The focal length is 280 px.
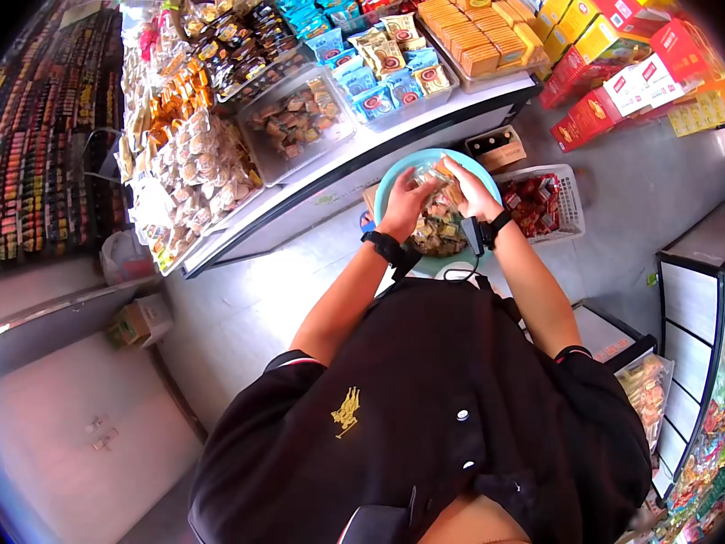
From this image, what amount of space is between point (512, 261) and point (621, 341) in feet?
3.253

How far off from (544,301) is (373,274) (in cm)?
28.9

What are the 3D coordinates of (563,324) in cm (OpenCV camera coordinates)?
(32.1, 8.0, 35.6)

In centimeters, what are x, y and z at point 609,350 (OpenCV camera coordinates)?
(105.9, 31.8, 80.5)

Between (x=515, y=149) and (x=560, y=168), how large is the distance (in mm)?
347

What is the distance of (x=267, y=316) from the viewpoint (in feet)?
5.678

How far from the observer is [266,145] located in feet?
2.740

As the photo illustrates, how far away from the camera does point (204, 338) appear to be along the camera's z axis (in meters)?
1.922

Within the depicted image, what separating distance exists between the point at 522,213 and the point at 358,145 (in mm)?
970

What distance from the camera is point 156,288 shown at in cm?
200.3

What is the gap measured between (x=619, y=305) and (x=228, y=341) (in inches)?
103.23

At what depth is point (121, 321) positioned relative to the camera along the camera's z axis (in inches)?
75.78

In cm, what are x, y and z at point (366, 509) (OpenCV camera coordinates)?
(0.2, 15.5, 13.3)

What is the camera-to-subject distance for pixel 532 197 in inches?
48.37

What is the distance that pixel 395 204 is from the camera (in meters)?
0.495

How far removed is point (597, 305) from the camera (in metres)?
1.163

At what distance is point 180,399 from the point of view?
235.0 cm

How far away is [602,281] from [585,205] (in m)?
0.443
